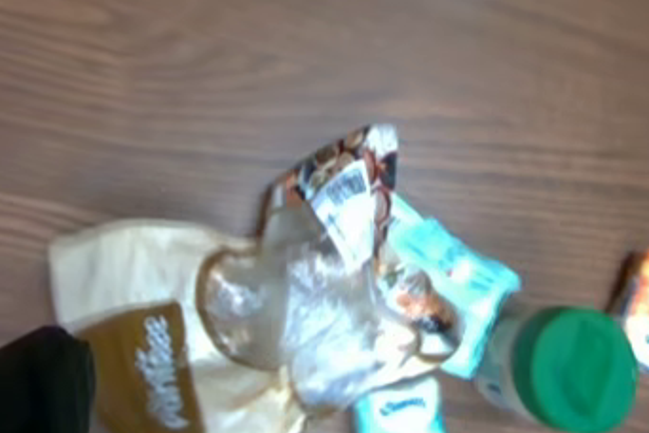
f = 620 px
Prompt: How far forward is the brown packet, measured from the fingertips along where the gripper points (centimetres)?
Response: 18 centimetres

Prompt: Please say if the brown packet is on the left or right of the tool.
Response: left

